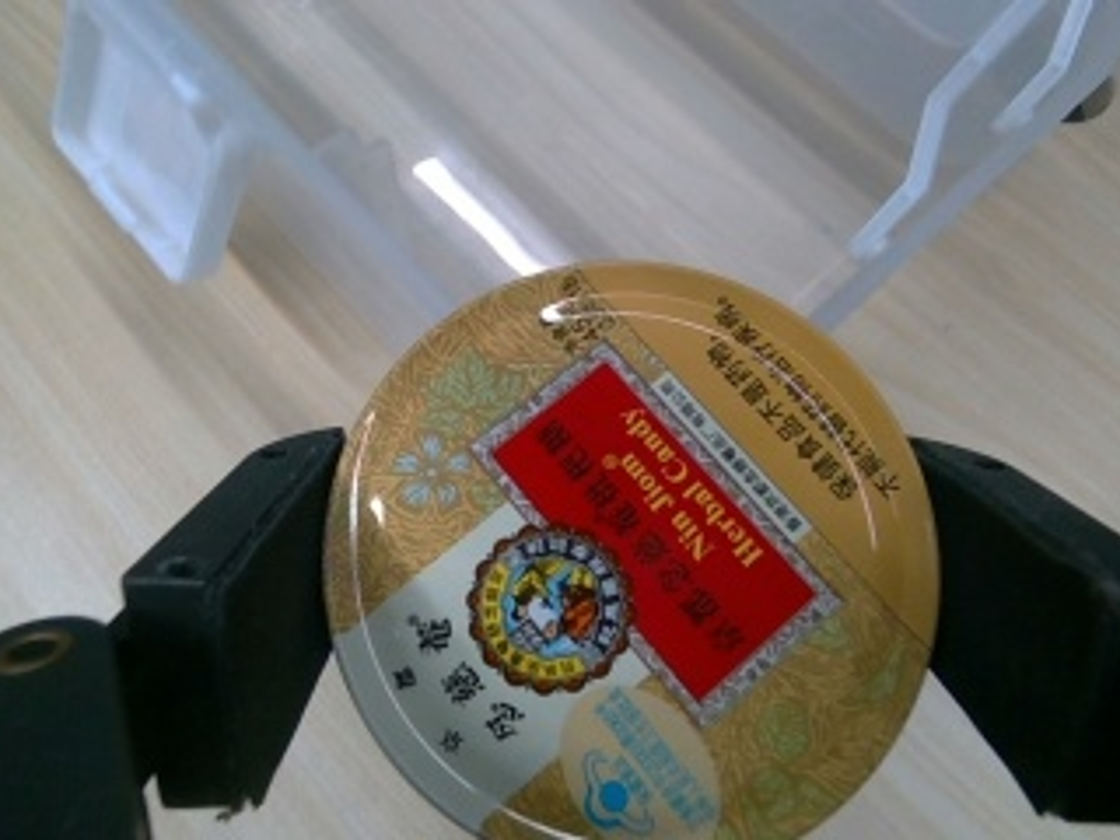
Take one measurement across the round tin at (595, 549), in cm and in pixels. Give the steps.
Actual size ~ 6.5 cm
Endpoints: (327, 549), (932, 549)
Size in pixels = 932 - 327 = 605 px
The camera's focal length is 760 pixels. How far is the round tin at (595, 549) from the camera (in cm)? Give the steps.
Depth = focal length * actual size / size in pixels = 760 * 6.5 / 605 = 8.2 cm
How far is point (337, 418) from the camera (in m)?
0.249
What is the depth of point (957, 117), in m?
0.166
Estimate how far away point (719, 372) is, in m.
0.083
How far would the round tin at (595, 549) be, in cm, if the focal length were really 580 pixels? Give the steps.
Depth = focal length * actual size / size in pixels = 580 * 6.5 / 605 = 6.2 cm
